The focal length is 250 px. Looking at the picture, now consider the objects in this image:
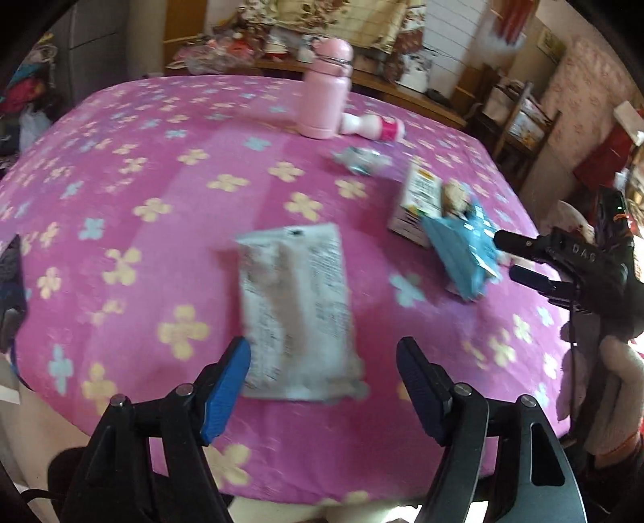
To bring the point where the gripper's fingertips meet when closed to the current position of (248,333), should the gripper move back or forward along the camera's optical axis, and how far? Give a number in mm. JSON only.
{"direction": "forward", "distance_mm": 29}

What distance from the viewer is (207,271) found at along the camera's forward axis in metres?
0.19

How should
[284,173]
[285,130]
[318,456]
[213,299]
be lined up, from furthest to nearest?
[285,130]
[284,173]
[213,299]
[318,456]

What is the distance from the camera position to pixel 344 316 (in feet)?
0.57

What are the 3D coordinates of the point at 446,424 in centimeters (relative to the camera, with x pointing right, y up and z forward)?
(4.0, -4.8, 6.2)

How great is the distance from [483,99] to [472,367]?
186.6cm

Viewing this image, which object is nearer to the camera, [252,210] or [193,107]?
[252,210]

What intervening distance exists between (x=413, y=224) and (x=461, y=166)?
0.36 m

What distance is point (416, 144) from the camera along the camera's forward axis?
1.448ft

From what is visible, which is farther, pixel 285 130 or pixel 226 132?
pixel 285 130

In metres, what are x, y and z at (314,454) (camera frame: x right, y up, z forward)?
(-0.004, -0.115, 0.130)

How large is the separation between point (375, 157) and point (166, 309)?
0.947 feet

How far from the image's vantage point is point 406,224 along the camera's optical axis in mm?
241

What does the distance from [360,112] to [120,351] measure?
0.61 meters

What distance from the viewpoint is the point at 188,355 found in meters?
0.15

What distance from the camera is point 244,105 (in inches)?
15.46

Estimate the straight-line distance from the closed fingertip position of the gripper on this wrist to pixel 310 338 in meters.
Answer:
0.03

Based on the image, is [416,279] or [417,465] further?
[416,279]

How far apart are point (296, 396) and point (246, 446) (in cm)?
4.8

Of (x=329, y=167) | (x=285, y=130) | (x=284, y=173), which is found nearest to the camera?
(x=284, y=173)

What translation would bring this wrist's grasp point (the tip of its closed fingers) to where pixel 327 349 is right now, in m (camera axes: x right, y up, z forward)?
(0.004, -0.015, 0.032)

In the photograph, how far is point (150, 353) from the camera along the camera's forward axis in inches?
5.49

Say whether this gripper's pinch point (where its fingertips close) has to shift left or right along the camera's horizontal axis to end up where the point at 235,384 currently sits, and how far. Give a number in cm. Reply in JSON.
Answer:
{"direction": "left", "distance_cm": 3.5}

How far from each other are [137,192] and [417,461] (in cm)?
37.6

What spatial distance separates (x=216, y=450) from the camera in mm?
117

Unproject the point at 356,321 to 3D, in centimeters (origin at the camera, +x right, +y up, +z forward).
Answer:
(2.7, -3.5, 19.0)

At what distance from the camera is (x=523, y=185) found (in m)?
1.16
